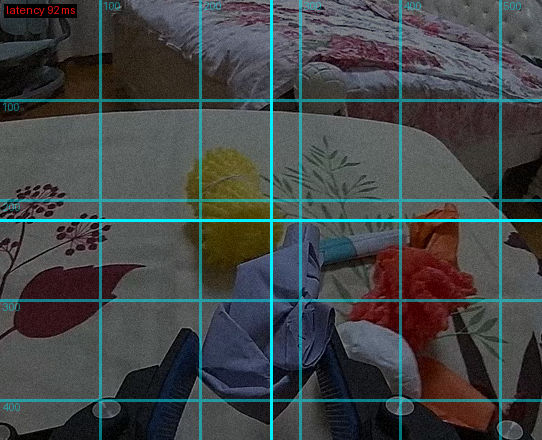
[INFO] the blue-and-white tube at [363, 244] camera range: 25 cm
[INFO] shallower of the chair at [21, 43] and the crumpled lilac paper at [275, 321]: the crumpled lilac paper
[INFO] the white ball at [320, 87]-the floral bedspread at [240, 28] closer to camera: the white ball
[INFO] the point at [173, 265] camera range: 23 cm
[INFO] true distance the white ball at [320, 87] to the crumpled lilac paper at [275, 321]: 56 cm
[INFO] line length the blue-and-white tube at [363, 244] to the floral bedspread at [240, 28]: 73 cm
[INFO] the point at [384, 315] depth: 17 cm
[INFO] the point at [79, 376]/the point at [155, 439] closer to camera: the point at [155, 439]
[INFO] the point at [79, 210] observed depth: 26 cm
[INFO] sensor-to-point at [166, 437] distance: 7 cm
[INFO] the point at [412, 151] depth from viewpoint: 41 cm
